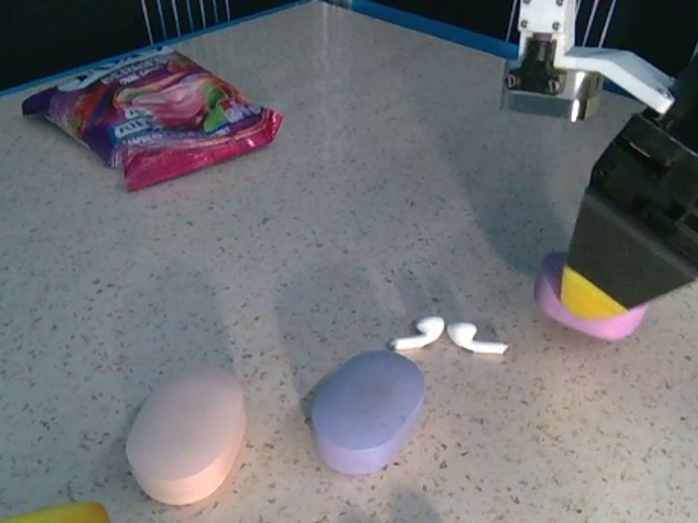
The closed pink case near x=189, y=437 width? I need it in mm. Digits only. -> 44
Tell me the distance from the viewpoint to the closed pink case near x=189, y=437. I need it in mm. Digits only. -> 235
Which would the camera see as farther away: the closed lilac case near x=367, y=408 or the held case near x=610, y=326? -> held case
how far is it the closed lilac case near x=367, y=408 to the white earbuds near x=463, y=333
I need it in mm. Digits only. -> 83
